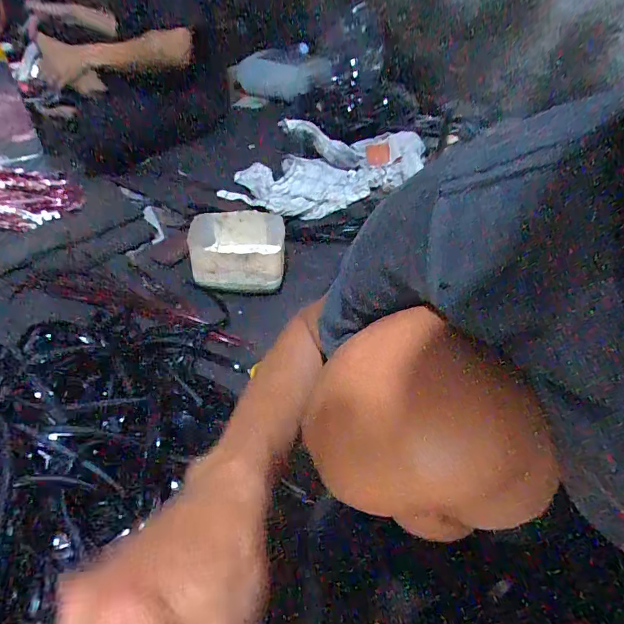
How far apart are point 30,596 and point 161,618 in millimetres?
439

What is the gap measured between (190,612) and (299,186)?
0.921 meters

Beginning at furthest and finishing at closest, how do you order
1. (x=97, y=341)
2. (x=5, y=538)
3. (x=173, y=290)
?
1. (x=173, y=290)
2. (x=97, y=341)
3. (x=5, y=538)

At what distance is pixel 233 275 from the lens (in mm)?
776

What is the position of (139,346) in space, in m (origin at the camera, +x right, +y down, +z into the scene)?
(-0.256, 0.050, 0.631)

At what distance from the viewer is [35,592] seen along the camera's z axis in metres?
0.471

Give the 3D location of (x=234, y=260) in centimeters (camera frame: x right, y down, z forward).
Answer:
(-13.9, -9.3, 75.9)

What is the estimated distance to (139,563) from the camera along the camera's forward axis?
0.182 meters

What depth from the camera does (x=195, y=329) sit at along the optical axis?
0.721 m

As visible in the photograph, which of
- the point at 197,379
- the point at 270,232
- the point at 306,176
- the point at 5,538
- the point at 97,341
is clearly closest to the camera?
the point at 5,538

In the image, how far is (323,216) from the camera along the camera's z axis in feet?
3.151

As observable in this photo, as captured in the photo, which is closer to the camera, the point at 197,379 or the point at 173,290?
the point at 197,379

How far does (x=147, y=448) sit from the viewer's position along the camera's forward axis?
565mm

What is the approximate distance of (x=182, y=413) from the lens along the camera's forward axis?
611 mm

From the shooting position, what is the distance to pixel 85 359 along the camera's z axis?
0.562 m

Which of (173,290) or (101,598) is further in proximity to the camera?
(173,290)

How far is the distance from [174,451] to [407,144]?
2.776ft

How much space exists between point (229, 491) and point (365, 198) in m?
0.858

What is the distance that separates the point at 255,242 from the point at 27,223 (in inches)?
19.30

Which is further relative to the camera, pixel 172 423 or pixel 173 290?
pixel 173 290

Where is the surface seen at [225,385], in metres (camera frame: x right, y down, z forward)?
(-0.134, 0.114, 0.663)

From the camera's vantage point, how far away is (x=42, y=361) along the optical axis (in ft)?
1.734

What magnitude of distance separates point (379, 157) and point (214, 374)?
66.9cm
